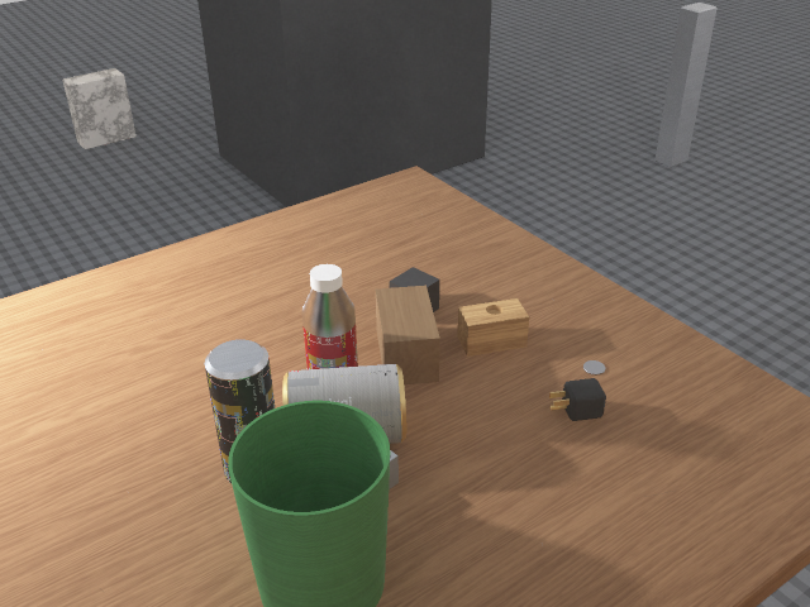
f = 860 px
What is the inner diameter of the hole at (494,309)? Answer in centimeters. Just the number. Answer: 1.8
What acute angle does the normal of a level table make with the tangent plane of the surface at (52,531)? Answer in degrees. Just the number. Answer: 90
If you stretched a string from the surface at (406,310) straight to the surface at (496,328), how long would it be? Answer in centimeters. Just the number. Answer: 9.9
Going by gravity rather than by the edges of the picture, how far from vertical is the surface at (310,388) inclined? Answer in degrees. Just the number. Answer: 72
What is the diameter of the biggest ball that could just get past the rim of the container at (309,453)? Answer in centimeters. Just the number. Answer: 10.9
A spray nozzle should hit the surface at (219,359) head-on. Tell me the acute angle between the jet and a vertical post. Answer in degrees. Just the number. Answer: 0
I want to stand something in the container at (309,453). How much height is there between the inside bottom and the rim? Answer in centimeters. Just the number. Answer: 13.6
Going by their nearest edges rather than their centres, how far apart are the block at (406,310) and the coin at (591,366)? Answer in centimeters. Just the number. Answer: 15.4
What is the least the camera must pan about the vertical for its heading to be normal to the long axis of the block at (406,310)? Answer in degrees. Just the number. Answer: 83
